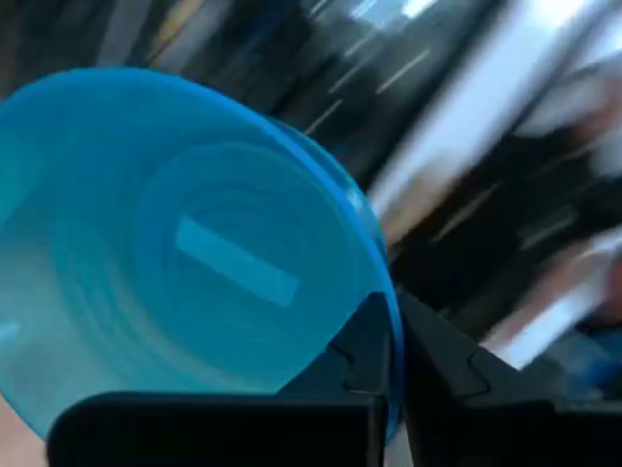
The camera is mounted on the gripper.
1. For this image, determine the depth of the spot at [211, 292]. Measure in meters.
0.160 m
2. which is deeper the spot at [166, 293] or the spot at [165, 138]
The spot at [166, 293]
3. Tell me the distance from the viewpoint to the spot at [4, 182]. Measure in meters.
0.135 m
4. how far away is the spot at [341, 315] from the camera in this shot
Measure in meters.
0.139 m
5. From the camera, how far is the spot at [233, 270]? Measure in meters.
0.156 m
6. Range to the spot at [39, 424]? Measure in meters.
0.143 m
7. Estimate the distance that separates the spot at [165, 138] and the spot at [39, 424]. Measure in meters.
0.101 m
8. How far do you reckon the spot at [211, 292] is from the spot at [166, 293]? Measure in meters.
0.018 m
